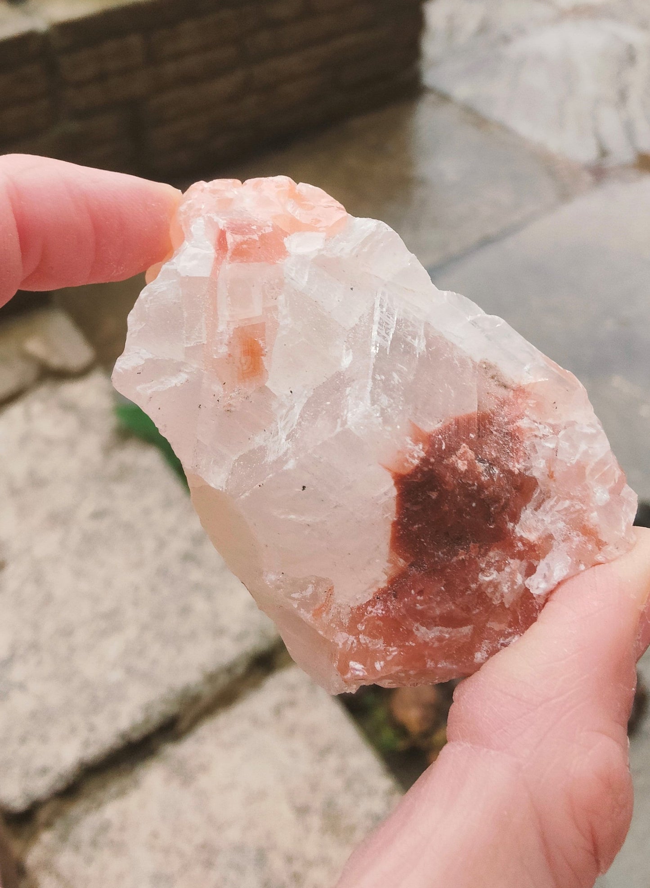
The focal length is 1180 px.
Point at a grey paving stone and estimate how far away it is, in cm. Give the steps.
Position in the image: (427, 175)
Edge pixels: (217, 172), (584, 186)
Size in pixels = √((584 − 217)² + (186 − 172)²) = 367 px
Physical size ≈ 48.0 cm
Distance = focal length × physical size / size in pixels = 1180 × 48.0 / 367 = 154.3 cm
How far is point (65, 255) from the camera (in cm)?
89.3
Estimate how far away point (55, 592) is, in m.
1.124
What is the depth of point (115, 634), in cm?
110.0
